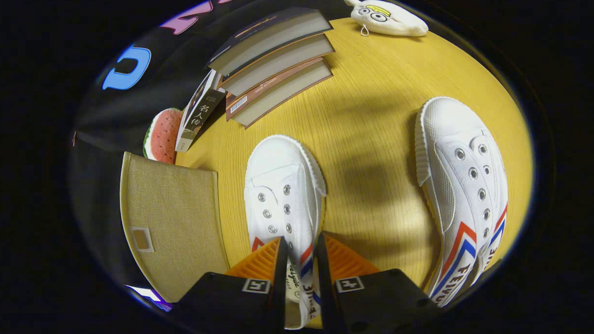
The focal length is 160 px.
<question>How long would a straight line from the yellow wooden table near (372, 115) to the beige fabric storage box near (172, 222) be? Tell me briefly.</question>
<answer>Somewhere around 30.3 centimetres.</answer>
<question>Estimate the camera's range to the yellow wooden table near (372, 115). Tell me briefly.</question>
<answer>Its depth is about 15.8 centimetres.</answer>
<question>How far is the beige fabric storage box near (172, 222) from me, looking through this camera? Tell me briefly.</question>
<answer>It's about 16.3 centimetres away.</answer>
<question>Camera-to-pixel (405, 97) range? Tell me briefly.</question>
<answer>14.1 centimetres, roughly.</answer>
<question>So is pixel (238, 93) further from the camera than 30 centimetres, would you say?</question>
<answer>no</answer>
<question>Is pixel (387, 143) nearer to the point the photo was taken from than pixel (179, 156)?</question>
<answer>yes</answer>
